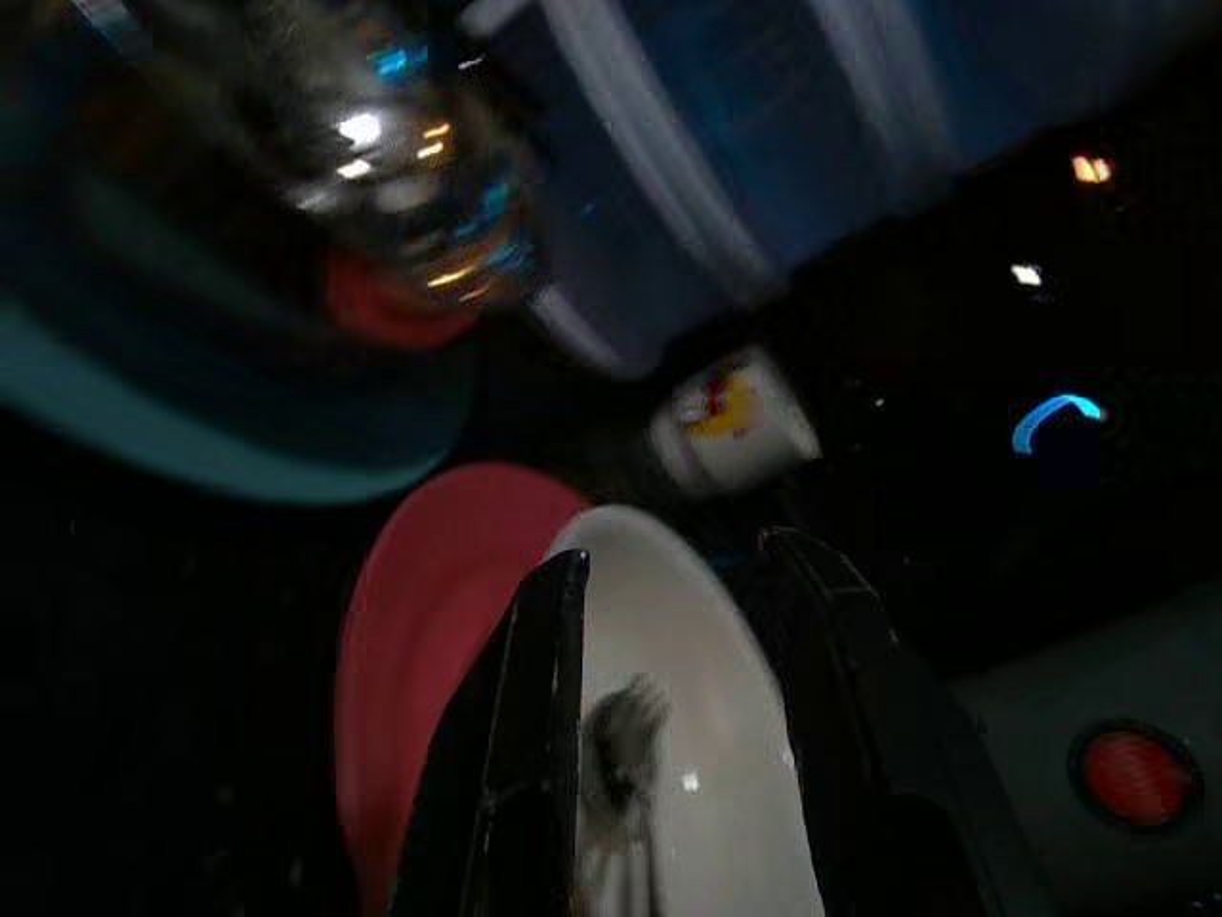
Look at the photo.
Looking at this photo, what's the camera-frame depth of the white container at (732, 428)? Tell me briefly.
It's about 46.6 centimeters away.
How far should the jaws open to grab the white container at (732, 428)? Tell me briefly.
It measures about 9.4 centimeters.
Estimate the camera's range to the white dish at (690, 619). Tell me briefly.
The camera is 27.3 centimeters from the white dish at (690, 619).
